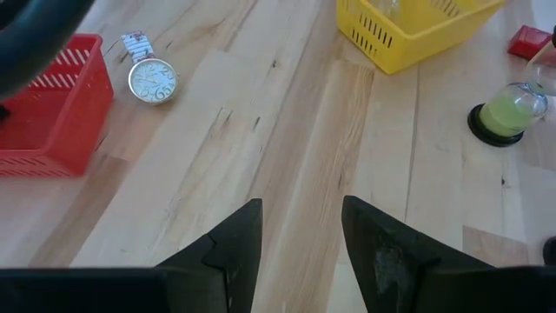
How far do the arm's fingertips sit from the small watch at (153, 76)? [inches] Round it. 8 inches
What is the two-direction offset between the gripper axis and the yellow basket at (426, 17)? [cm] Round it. 17 centimetres to the right, then 10 centimetres up
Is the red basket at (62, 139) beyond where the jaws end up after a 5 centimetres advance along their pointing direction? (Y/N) Y
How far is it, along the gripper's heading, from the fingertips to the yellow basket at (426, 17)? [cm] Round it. 28 centimetres
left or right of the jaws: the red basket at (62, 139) left
